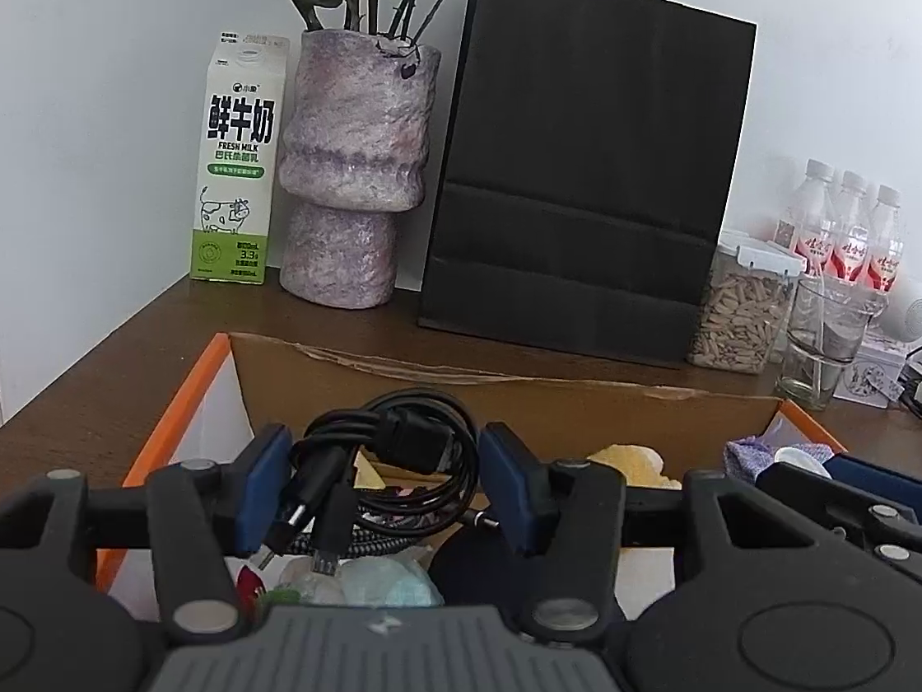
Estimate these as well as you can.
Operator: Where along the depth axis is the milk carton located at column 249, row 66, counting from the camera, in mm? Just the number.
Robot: 515
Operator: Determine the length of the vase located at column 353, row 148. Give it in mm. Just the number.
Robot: 239
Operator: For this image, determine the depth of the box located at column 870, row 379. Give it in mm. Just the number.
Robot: 490
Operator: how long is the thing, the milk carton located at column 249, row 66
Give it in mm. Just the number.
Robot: 231
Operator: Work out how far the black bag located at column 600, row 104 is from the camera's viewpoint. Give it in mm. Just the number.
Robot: 484
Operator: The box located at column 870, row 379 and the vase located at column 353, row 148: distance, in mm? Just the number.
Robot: 570
